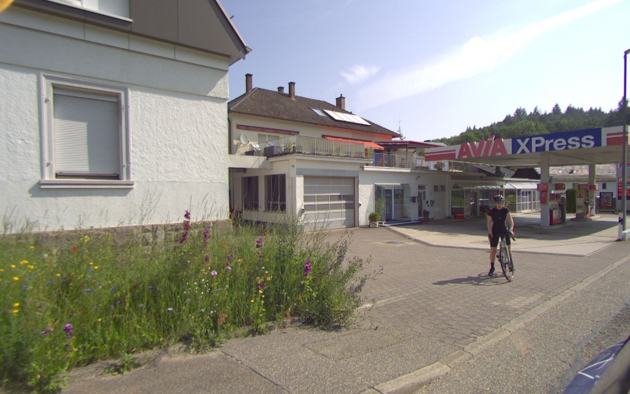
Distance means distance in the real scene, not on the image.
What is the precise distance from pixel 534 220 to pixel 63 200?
29362 millimetres

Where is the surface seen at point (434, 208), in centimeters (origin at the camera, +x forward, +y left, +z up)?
(2759, -924, -82)

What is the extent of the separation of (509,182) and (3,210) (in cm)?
4002

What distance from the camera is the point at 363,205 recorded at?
72.1 feet

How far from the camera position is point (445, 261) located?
988 cm

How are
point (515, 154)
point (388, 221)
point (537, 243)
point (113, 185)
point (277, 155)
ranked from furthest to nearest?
point (515, 154) > point (388, 221) > point (277, 155) > point (537, 243) > point (113, 185)

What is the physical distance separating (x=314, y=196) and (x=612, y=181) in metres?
70.5

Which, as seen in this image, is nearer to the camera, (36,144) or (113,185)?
(36,144)

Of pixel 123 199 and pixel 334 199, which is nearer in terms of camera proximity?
pixel 123 199

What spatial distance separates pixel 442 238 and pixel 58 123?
1458cm

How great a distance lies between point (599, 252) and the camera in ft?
35.7

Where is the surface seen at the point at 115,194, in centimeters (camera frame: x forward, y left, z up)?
(631, 361, 4)

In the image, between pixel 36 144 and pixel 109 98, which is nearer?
pixel 36 144

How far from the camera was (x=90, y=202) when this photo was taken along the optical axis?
20.0 feet

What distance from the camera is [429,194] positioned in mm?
27305

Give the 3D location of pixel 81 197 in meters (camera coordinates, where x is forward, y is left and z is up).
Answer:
(6.00, 4.03, 0.00)

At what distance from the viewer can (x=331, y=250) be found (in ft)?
41.0

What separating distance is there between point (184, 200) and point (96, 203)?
1.54 meters

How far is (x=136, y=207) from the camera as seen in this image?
6527 millimetres

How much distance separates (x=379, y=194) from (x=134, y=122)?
1935cm

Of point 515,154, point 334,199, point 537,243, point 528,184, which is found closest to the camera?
point 537,243

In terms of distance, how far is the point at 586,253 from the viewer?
10.6 m

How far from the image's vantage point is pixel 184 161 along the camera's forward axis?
281 inches
